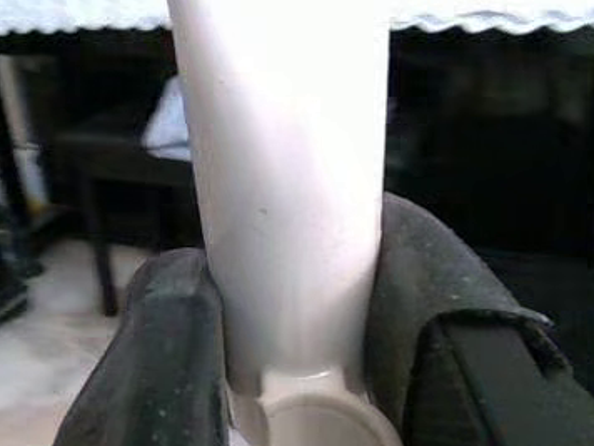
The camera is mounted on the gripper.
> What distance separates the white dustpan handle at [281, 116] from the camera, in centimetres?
7.2 centimeters
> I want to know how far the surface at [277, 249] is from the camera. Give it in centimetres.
7.7 centimeters
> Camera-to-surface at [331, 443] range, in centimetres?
7.9 centimeters
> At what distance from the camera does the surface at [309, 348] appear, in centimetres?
8.1 centimeters
